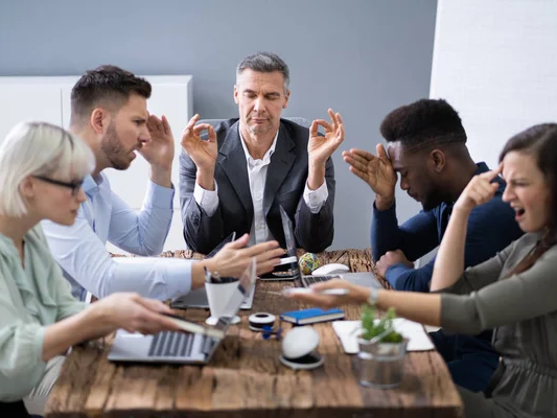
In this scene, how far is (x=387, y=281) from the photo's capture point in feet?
8.42

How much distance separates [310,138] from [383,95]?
1.70m

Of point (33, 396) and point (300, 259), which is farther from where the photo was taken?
point (300, 259)

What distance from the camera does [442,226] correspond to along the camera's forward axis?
2703mm

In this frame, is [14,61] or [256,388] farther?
[14,61]

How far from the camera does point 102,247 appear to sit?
2358mm

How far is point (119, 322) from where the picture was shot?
1789mm

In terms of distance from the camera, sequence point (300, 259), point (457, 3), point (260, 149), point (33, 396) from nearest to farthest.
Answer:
point (33, 396) < point (300, 259) < point (260, 149) < point (457, 3)

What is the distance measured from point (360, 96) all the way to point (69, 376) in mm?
3257

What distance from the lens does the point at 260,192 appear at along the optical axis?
328 cm

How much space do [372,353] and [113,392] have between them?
1.88 feet

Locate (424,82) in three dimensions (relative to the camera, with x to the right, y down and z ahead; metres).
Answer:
(0.89, -0.77, 4.67)

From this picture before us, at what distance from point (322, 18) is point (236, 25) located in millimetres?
511

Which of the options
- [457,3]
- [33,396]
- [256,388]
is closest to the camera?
[256,388]

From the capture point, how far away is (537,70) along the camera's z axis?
3707mm

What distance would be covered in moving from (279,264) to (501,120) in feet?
6.01

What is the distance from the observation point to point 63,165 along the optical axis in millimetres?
1902

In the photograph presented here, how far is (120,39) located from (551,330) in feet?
10.9

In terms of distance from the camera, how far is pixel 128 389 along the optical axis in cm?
169

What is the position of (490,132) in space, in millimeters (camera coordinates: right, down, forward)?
(1082, -392, 3923)

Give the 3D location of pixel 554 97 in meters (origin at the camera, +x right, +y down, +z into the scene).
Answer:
(1.30, -0.53, 3.64)

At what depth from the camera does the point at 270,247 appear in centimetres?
230

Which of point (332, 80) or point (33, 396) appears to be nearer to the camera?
point (33, 396)
